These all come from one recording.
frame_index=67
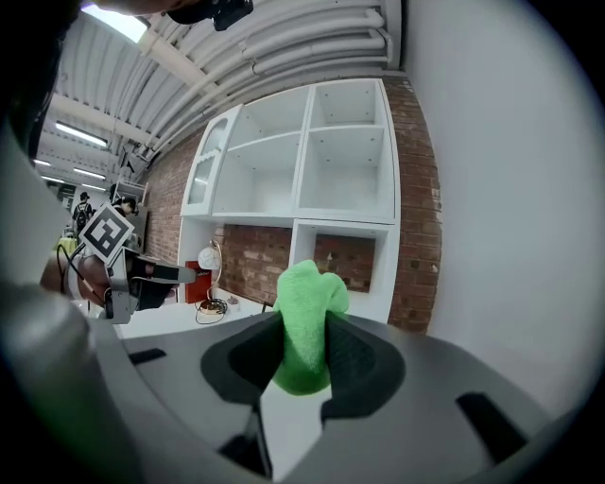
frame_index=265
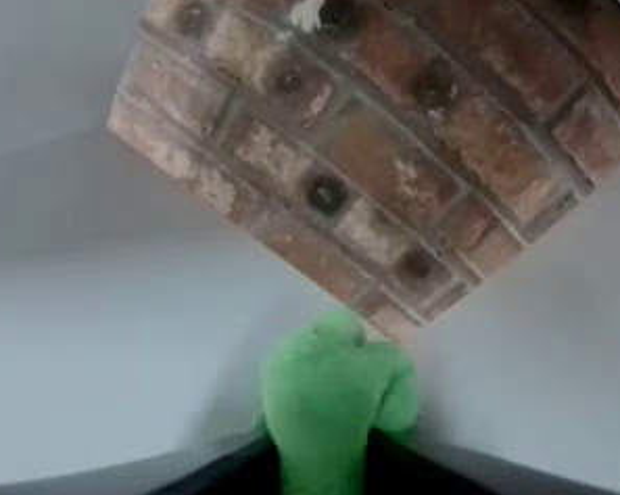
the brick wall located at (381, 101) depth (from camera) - 0.22m
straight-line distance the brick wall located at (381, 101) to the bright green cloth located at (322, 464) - 0.22m
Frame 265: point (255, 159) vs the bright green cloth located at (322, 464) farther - point (255, 159)
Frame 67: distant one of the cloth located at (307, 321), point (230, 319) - point (230, 319)
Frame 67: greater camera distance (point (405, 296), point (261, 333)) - point (405, 296)
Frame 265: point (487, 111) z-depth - 0.20m
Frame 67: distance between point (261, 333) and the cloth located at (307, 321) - 0.03m
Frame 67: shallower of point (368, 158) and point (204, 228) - point (368, 158)
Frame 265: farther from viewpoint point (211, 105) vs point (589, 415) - point (211, 105)
